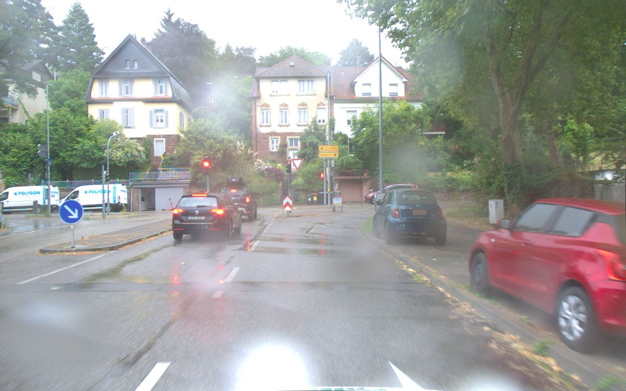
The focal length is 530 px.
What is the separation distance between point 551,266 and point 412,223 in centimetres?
852

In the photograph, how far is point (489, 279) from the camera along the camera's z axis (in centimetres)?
731

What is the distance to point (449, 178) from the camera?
50936 millimetres

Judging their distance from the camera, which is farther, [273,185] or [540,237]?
[273,185]

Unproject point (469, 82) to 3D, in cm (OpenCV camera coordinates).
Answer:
(760, -526, 2634)

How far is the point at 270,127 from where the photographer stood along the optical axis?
59326 mm

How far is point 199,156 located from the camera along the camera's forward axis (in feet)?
166

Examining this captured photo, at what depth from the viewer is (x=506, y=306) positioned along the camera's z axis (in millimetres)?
6911

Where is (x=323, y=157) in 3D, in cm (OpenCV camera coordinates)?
(37, -239, 3762)

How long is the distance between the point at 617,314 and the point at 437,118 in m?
59.3

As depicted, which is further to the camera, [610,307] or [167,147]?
[167,147]

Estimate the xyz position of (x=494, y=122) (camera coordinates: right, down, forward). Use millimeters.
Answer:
(9457, -3591, 28228)

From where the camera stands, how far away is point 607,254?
4.93 m

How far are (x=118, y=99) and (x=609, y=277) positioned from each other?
196ft

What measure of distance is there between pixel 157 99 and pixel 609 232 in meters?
58.2

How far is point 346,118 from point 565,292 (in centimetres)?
5493

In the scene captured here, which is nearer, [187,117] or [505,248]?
[505,248]

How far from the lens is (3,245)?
42.1 ft

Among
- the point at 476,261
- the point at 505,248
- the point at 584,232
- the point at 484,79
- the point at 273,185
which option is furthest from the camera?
the point at 273,185

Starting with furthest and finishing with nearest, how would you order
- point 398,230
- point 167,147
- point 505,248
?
1. point 167,147
2. point 398,230
3. point 505,248

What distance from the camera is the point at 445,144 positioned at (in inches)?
2184

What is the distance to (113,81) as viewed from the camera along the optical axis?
58775 mm

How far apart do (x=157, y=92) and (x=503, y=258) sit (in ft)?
187
